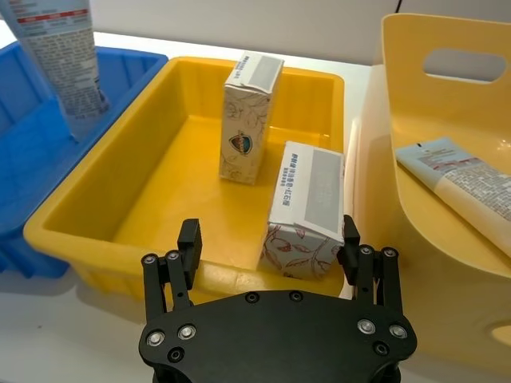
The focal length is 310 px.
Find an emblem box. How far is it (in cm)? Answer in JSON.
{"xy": [249, 112], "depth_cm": 22.8}
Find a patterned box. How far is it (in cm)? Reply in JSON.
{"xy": [306, 210], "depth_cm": 14.1}
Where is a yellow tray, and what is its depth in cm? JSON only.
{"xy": [112, 204], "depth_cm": 23.8}
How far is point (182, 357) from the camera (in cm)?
10.0
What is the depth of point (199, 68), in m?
0.313
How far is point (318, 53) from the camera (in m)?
0.468
